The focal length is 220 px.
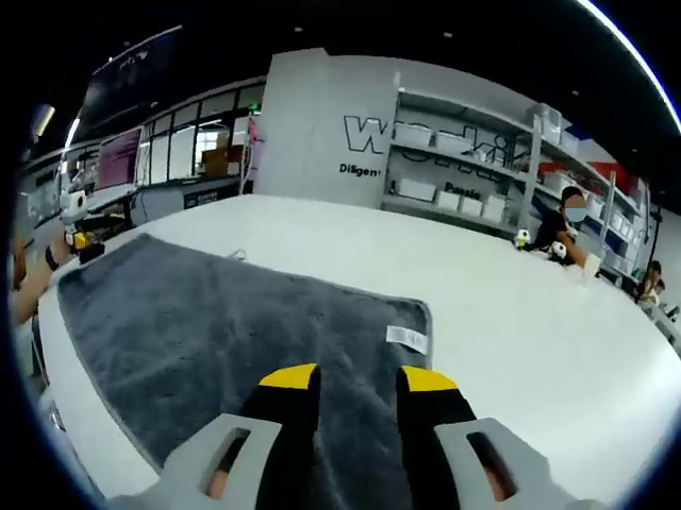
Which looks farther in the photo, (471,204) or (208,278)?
(471,204)

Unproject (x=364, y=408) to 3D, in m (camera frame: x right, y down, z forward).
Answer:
(0.008, 0.118, 0.159)

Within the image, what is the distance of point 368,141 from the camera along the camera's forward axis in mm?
2355

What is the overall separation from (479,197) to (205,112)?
4817 mm

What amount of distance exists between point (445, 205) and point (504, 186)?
96.3 centimetres

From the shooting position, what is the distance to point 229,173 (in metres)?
2.666

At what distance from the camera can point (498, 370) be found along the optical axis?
21.0 cm

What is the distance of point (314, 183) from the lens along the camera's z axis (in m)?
2.628

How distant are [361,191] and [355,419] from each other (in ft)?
8.747

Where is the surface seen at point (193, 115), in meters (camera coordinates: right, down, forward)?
(-3.208, -2.991, 2.828)

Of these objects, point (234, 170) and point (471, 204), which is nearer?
point (471, 204)

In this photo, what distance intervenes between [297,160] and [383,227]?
2190 mm

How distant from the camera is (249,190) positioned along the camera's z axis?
2602 mm

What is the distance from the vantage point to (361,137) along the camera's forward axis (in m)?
2.347

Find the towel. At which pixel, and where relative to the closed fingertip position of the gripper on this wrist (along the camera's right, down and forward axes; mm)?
[213, 320], offset (-175, 9, 92)

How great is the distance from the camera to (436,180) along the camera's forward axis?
2.387 meters

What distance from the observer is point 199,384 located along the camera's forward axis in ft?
0.459

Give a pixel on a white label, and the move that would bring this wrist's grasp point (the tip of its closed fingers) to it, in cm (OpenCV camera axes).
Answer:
(408, 338), offset (4.8, 2.6, 11.0)

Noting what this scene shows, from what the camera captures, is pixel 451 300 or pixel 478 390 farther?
pixel 451 300
